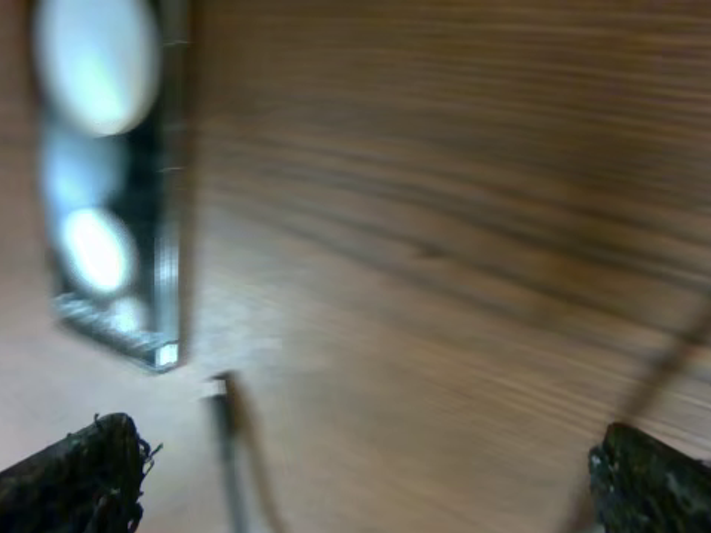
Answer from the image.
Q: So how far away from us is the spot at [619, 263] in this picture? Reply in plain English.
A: Seen from the camera, the spot at [619, 263] lies at a depth of 0.117 meters.
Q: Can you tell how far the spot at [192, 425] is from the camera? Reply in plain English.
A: Along the camera's viewing axis, the spot at [192, 425] is 0.201 meters out.
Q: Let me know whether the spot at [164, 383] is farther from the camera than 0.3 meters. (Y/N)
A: N
